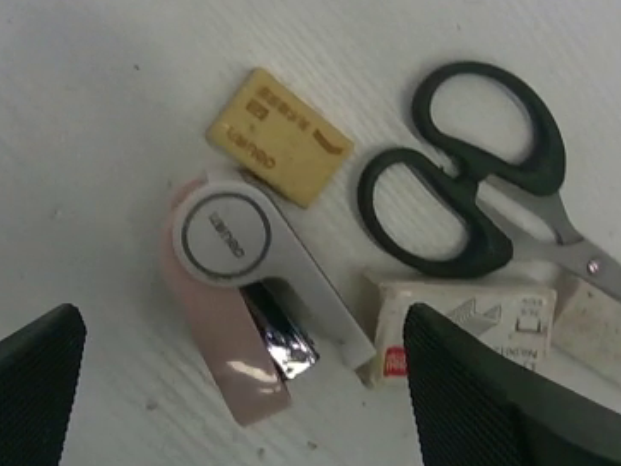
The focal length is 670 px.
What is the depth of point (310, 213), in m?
0.186
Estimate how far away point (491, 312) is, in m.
0.185
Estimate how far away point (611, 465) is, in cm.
6.6
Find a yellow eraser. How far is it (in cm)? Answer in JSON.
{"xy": [281, 137], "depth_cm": 16.8}
